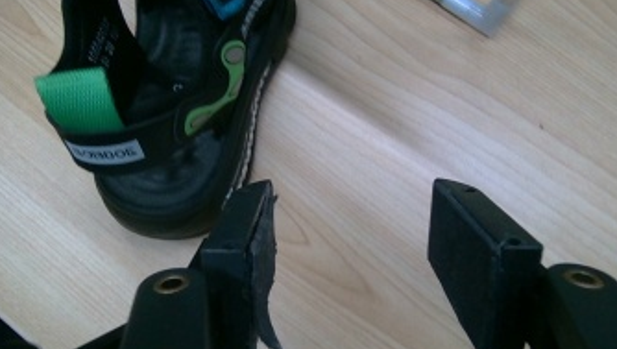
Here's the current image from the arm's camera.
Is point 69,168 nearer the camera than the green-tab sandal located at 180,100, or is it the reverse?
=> The green-tab sandal located at 180,100
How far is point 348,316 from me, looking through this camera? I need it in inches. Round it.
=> 8 inches
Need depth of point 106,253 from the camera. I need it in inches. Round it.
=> 8 inches
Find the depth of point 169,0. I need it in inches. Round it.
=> 8 inches
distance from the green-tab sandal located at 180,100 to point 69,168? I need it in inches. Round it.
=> 4 inches
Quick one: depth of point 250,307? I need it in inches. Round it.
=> 3 inches
